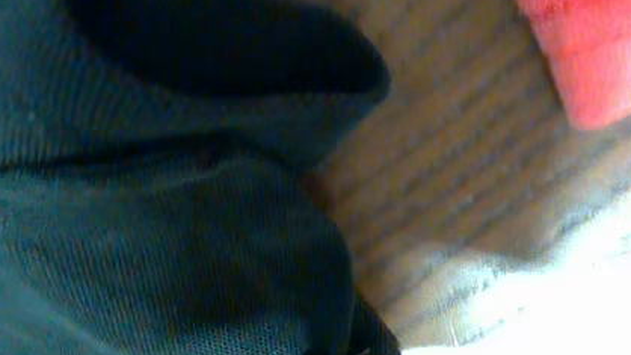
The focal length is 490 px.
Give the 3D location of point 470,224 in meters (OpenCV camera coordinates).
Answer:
(0.028, 0.008, 0.086)

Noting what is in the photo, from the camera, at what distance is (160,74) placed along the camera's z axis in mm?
87

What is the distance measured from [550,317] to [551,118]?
0.037 meters

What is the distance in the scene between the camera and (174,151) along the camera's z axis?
0.090 meters

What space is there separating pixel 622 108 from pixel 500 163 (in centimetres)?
2.0

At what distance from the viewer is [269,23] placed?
83 millimetres

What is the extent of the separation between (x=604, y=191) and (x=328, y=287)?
51mm

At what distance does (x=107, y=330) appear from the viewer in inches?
3.90

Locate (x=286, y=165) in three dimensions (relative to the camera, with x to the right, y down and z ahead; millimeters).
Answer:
(-5, -2, 92)

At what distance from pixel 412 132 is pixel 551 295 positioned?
0.039 m

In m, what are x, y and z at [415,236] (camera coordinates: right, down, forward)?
(0.019, 0.011, 0.090)

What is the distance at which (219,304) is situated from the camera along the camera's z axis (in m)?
0.096

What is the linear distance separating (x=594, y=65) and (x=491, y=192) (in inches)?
1.00

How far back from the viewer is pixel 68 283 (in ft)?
0.323

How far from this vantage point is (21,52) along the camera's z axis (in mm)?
87

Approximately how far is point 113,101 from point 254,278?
0.041 meters

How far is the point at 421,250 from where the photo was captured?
0.090 m

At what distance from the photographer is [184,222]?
9.4 cm
